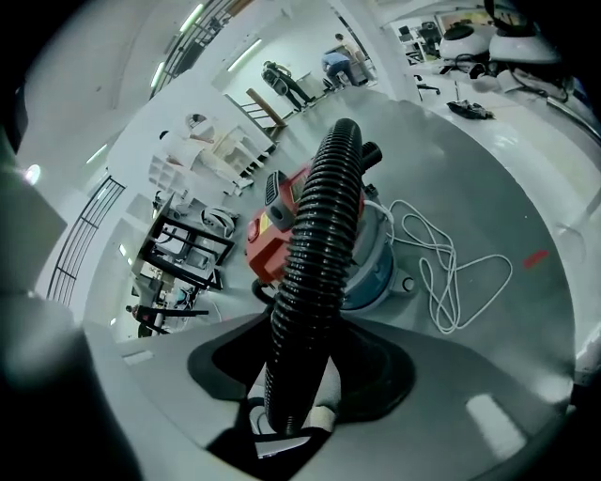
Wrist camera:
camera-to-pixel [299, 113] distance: 3.00 m
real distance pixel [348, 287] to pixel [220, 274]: 1.48 m
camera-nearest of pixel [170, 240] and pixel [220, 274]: Pixel [220, 274]
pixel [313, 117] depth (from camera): 2.00 m
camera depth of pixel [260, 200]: 1.52 m
